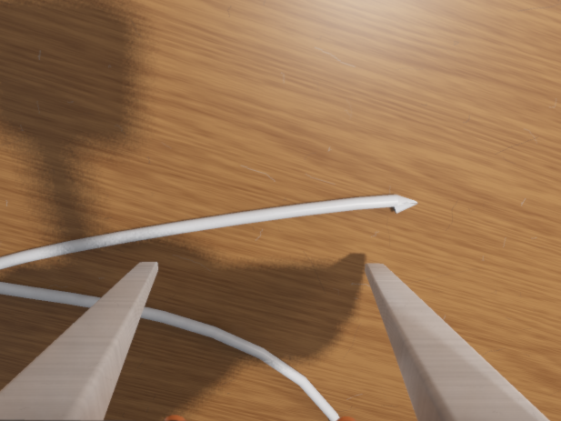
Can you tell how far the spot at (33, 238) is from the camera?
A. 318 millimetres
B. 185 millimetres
B.
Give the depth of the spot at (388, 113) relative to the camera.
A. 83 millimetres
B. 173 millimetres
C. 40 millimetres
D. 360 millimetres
B.
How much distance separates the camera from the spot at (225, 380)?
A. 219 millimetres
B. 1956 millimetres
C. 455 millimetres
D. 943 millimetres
A.
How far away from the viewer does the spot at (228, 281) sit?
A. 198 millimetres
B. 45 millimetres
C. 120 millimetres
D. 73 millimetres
A.
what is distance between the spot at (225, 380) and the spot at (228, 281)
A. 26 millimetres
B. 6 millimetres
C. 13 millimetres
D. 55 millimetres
D.
